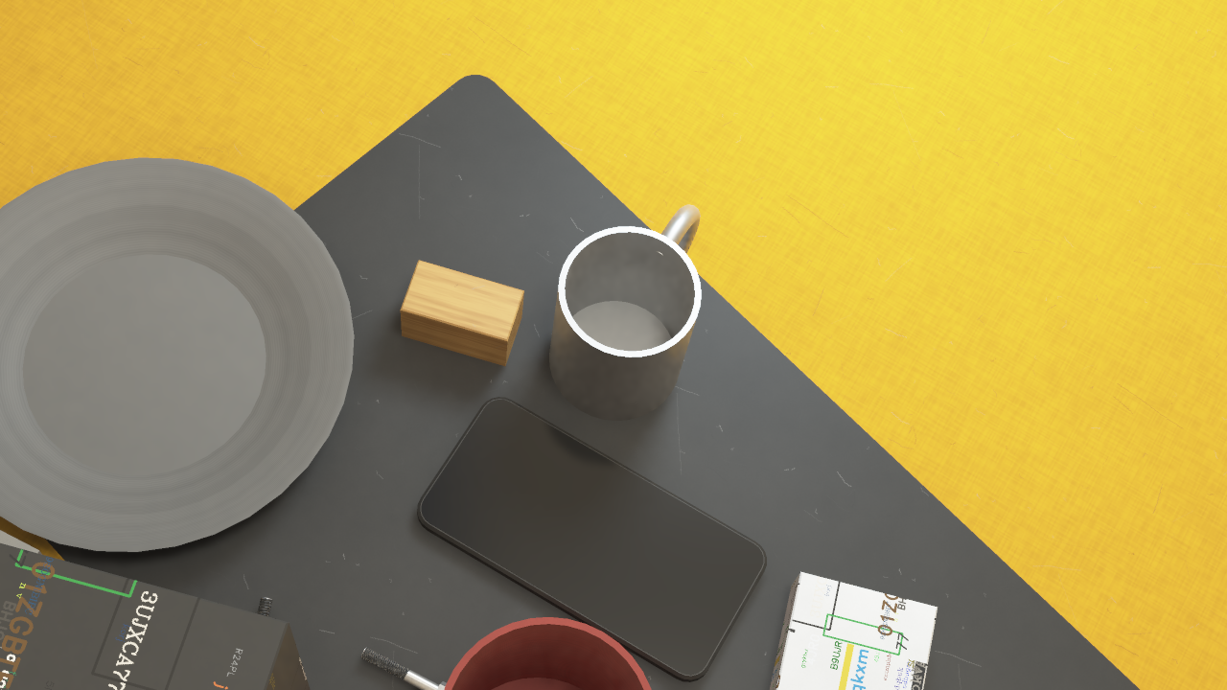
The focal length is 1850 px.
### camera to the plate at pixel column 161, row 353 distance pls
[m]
0.916 metres.

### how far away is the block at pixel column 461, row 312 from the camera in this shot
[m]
0.905 metres.

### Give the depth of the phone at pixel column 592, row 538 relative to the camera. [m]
0.893 metres.

